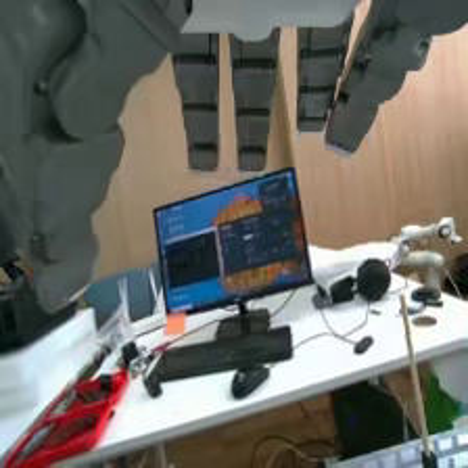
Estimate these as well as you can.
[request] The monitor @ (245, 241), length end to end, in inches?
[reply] Along its longest axis, the monitor @ (245, 241) measures 21.3 inches.
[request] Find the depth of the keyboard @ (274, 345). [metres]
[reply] The keyboard @ (274, 345) appears at a camera distance of 0.835 metres.
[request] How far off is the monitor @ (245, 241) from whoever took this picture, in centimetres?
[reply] In this image, the depth of the monitor @ (245, 241) is roughly 103.7 centimetres.
